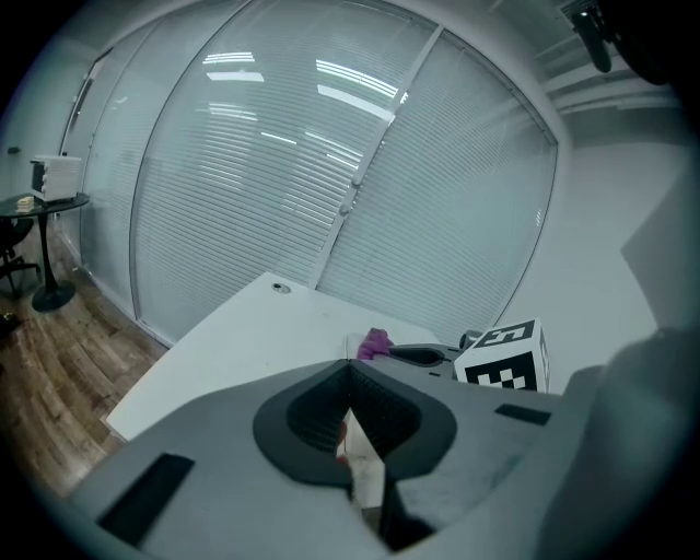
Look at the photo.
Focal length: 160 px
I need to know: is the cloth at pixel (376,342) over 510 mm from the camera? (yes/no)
No
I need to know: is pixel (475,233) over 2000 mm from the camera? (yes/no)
No
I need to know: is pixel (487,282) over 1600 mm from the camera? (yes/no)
No
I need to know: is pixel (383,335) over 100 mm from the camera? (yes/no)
Yes
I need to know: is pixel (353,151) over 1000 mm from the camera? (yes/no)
No
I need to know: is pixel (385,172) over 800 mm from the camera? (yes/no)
No
